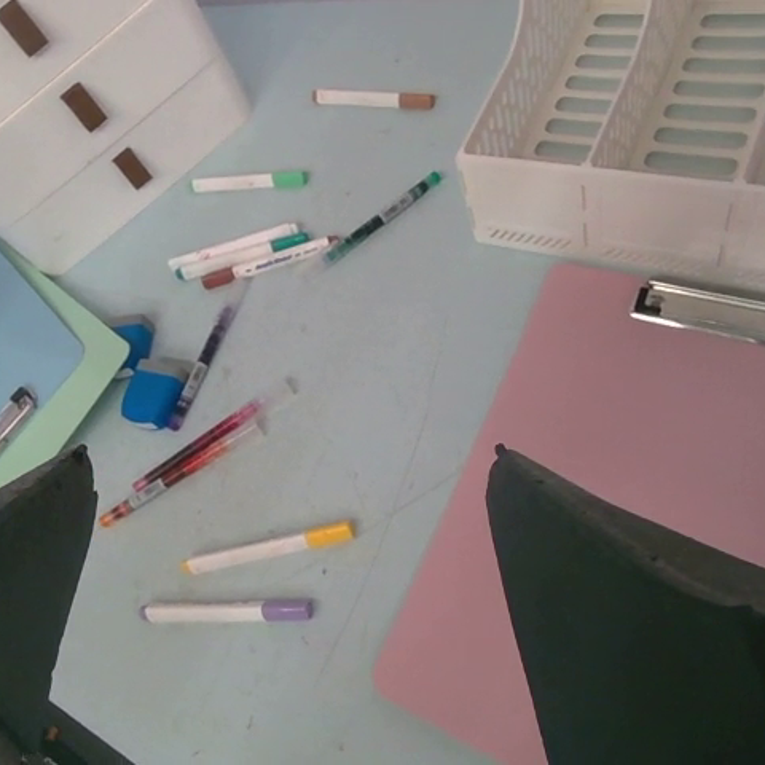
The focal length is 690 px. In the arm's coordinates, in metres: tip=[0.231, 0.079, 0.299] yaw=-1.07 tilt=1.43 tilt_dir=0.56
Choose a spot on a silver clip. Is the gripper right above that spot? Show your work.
Silver clip: at (682, 306)
Spot straight below the gripper: (487, 653)
Gap right in the picture ≈ 0.150 m
Gap up in the picture ≈ 0.196 m
Picture right, in the arm's axes = (cos(yaw), sin(yaw)) = (cos(-1.07), sin(-1.07)) = (0.480, -0.877)
Picture up, in the arm's axes = (-sin(yaw), cos(yaw)) = (0.877, 0.480)
Move = gap right × picture right + gap up × picture up = 0.150 × (0.480, -0.877) + 0.196 × (0.877, 0.480) = (0.244, -0.037) m
Target = tip + move = (0.231, 0.079) + (0.244, -0.037) = (0.475, 0.042) m
Length of the move = √(0.244² + (-0.037)²) = 0.247 m
Lined up (within 0.02 m)? 0.247 ≥ 0.02, so no
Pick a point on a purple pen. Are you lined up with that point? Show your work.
Purple pen: at (233, 306)
Spot straight below the gripper: (487, 653)
Gap right in the picture ≈ -0.169 m
Gap up in the picture ≈ 0.283 m
Picture right, in the arm's axes = (cos(yaw), sin(yaw)) = (cos(-1.07), sin(-1.07)) = (0.480, -0.877)
Picture up, in the arm's axes = (-sin(yaw), cos(yaw)) = (0.877, 0.480)
Move = gap right × picture right + gap up × picture up = -0.169 × (0.480, -0.877) + 0.283 × (0.877, 0.480) = (0.167, 0.284) m
Target = tip + move = (0.231, 0.079) + (0.167, 0.284) = (0.398, 0.363) m
Length of the move = √(0.167² + 0.284²) = 0.329 m
Lined up (within 0.02 m)? 0.329 ≥ 0.02, so no
